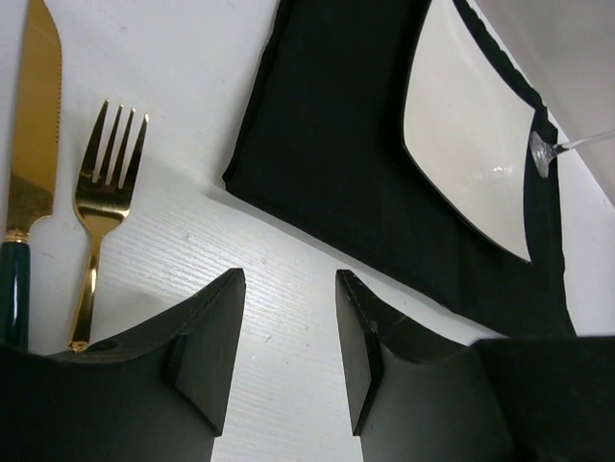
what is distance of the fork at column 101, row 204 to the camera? In camera coordinates, the fork at column 101, row 204 has a depth of 0.171 m.
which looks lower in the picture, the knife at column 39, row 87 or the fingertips The fingertips are lower in the picture.
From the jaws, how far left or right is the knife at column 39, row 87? The off-center distance of the knife from the gripper centerline is 0.113 m left.
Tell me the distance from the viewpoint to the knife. The range from the camera to the knife is 0.164 m.
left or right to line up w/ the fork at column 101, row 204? The lateral correction needed for the fork at column 101, row 204 is to the left.
